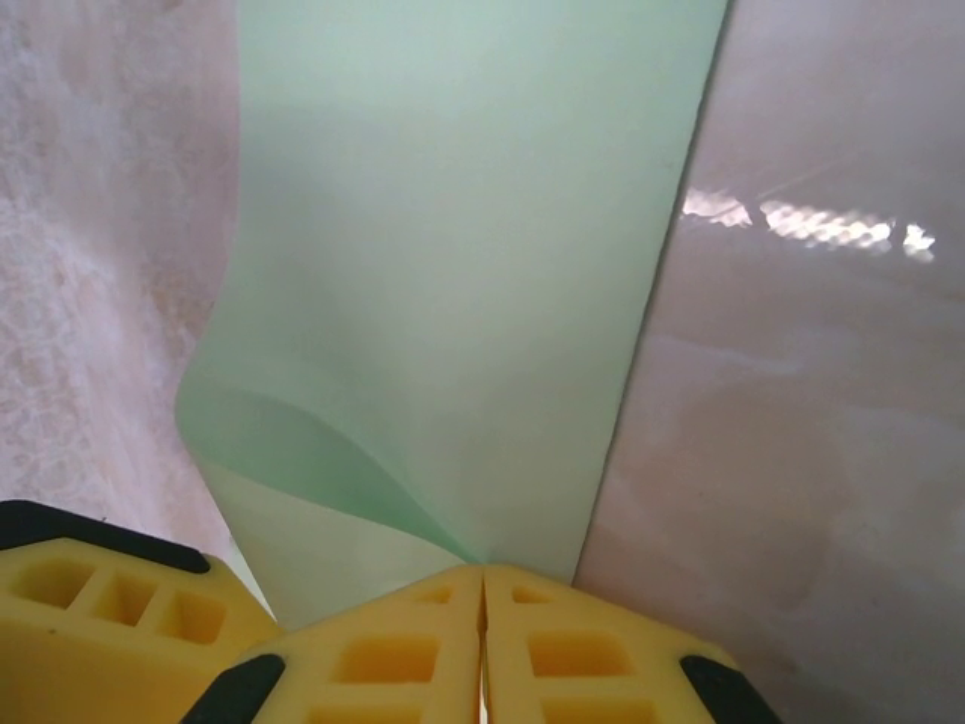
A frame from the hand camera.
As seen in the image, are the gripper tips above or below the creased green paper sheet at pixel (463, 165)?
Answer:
In the image, the gripper tips are below the creased green paper sheet at pixel (463, 165).
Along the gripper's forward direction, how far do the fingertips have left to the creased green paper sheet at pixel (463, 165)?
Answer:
About 1.8 centimeters along the axis.
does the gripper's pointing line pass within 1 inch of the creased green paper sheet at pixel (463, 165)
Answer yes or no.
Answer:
No
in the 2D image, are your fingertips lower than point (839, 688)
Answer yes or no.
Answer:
No.
